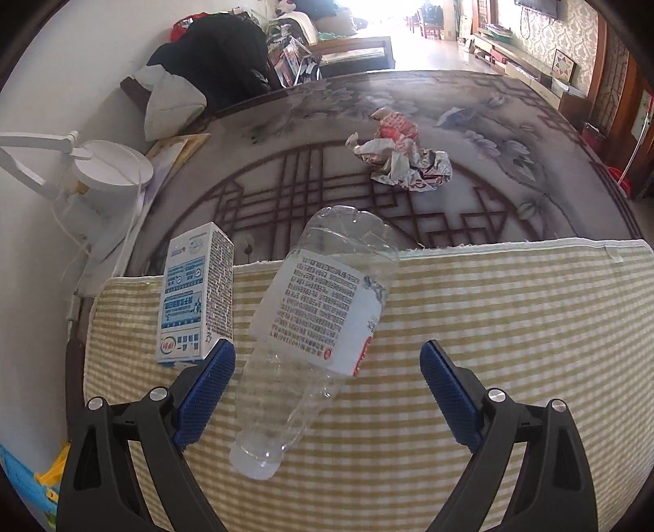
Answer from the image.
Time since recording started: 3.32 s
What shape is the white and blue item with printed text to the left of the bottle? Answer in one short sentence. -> It is a rectangular box.
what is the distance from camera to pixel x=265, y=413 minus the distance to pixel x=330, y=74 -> -44.0 in
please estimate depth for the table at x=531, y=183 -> 7.1 in
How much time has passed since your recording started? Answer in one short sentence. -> 3.32 s have passed since the recording started.
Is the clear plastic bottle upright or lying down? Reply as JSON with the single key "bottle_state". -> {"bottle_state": "lying down"}
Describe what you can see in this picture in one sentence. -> Between two gripper fingers, a clear plastic bottle and a small white and blue box rest on a checked cloth on a table, with a crumpled wrapper behind them and a room in the background.
